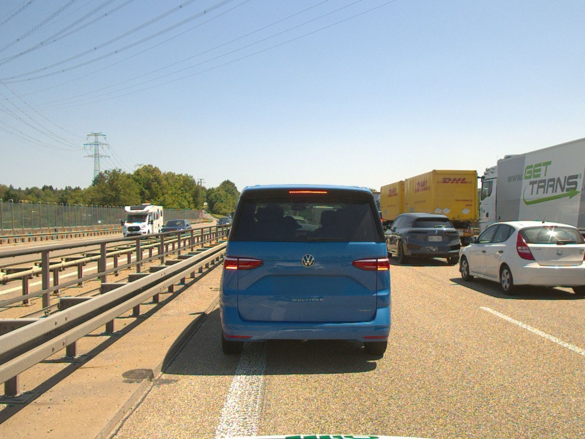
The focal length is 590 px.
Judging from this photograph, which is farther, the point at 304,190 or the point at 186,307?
the point at 186,307

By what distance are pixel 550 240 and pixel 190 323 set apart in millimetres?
7764

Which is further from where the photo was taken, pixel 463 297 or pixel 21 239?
pixel 21 239

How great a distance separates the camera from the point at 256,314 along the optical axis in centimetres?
604

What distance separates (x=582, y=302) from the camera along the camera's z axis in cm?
1095

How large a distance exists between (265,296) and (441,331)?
10.4 feet

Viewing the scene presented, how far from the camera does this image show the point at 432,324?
863 centimetres

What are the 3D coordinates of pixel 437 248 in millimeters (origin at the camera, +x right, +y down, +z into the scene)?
(4803, 931, 19452)

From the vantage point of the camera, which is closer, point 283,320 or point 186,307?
point 283,320

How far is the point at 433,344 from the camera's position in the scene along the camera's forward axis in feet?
24.3

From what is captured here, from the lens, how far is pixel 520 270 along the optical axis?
1188 cm

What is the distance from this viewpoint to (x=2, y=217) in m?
50.3

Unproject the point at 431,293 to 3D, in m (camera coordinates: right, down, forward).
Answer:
(2.85, 1.45, 12.04)

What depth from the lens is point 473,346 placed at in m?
7.32

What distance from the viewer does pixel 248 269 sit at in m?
6.12

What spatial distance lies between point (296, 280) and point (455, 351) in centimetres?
227

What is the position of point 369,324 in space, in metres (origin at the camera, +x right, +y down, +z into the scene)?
(0.78, 1.02, 6.02)

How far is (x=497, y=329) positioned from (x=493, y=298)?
327 centimetres

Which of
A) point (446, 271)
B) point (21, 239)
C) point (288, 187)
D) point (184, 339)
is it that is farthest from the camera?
point (21, 239)

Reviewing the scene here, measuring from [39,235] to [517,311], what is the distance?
171 feet

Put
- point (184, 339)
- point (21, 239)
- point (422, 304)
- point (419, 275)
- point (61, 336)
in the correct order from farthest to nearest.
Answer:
point (21, 239) > point (419, 275) > point (422, 304) > point (184, 339) > point (61, 336)

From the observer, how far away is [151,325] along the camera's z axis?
8025 mm

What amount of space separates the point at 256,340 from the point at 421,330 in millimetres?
3080
